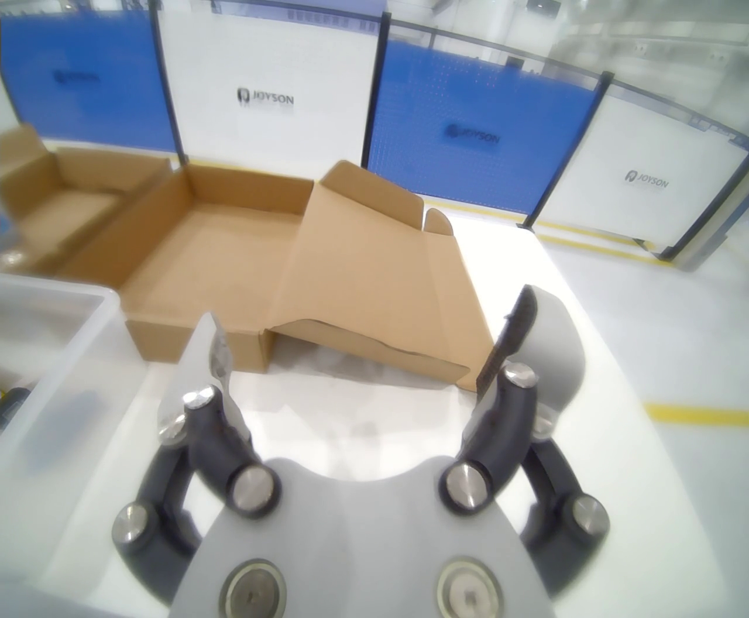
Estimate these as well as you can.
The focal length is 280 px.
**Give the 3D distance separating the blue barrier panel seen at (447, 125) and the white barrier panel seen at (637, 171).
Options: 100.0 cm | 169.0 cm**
169.0 cm

